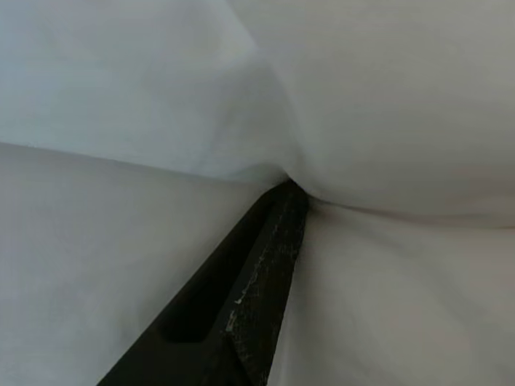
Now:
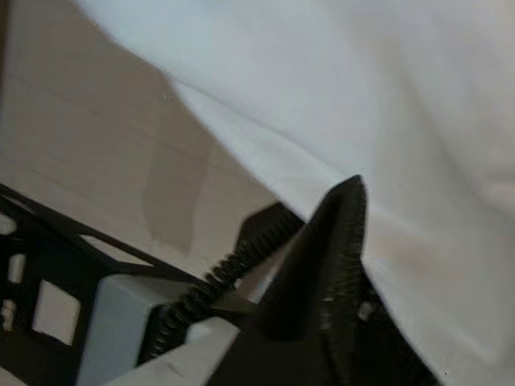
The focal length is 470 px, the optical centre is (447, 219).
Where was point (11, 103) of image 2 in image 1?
out of view
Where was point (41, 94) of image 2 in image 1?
out of view
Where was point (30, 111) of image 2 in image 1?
out of view
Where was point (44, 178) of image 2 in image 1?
out of view
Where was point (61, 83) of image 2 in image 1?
out of view
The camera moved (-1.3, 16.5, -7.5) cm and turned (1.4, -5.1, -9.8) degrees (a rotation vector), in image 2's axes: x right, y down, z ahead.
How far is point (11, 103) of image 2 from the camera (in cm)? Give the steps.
In image 1: out of view, so can't triangulate
Depth by eye ≈ 107.5 cm
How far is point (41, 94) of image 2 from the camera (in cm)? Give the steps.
In image 1: out of view, so can't triangulate
Depth by eye ≈ 104.8 cm
